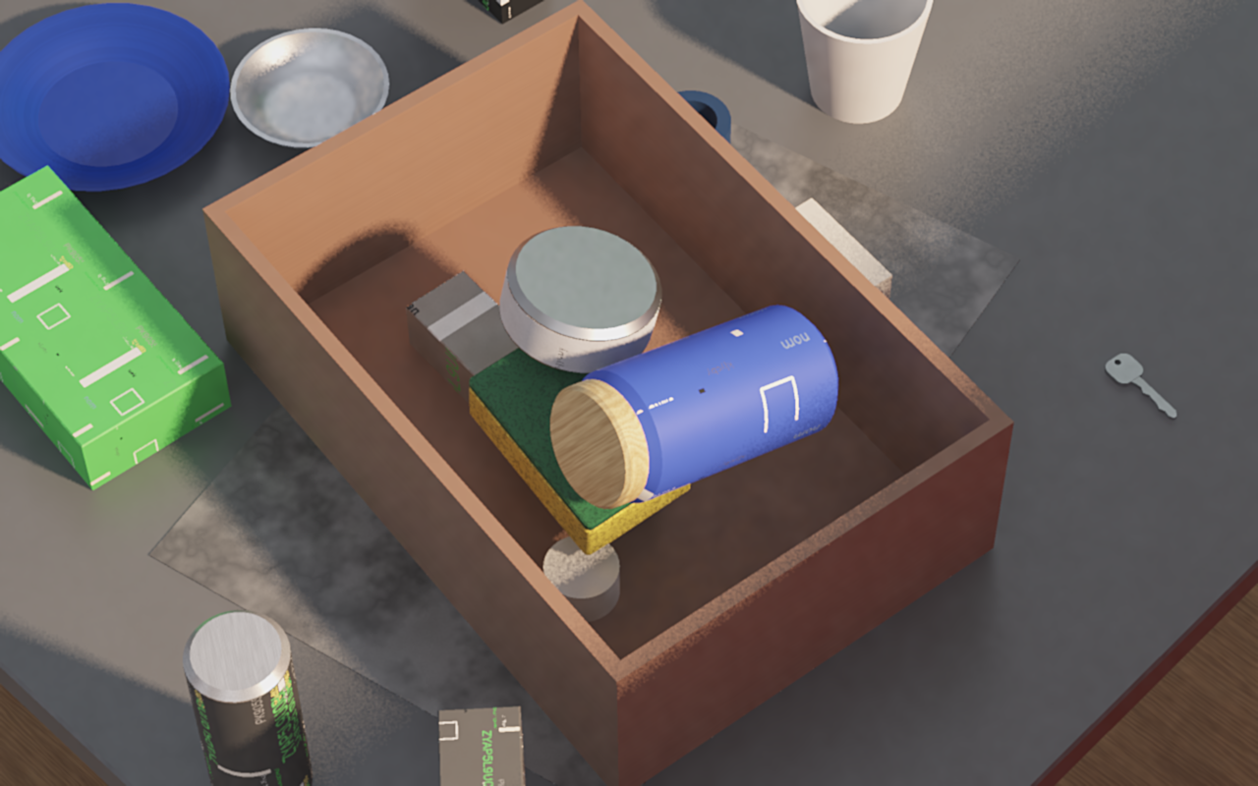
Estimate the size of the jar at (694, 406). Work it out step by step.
Actual size ≈ 15.7 cm
Edge pixels: (557, 461), (830, 352)
Apparent size = √((830 − 557)² + (461 − 352)²) = 294 px
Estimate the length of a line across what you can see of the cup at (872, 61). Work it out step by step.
Actual size ≈ 6.4 cm
Edge pixels: (806, 61), (913, 61)
Apparent size = 913 − 806 = 107 px
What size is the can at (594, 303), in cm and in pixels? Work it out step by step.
Actual size ≈ 8.4 cm
Edge pixels: (504, 281), (655, 319)
Apparent size = √((655 − 504)² + (319 − 281)²) = 156 px
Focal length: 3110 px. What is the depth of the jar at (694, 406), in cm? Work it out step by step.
Depth = focal length × actual size / apparent size = 3110 × 15.7 / 294 = 166.1 cm
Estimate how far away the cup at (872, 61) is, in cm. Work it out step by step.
Depth = focal length × actual size / apparent size = 3110 × 6.4 / 107 = 186.0 cm
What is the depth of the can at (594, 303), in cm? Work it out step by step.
Depth = focal length × actual size / apparent size = 3110 × 8.4 / 156 = 167.5 cm
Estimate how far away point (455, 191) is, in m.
1.838
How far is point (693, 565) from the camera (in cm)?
171.2
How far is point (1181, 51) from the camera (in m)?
1.939
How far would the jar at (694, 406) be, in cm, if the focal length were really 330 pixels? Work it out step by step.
Depth = focal length × actual size / apparent size = 330 × 15.7 / 294 = 17.6 cm
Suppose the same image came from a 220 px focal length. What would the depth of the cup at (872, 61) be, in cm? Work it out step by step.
Depth = focal length × actual size / apparent size = 220 × 6.4 / 107 = 13.2 cm
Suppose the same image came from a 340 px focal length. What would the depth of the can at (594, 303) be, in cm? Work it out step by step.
Depth = focal length × actual size / apparent size = 340 × 8.4 / 156 = 18.3 cm
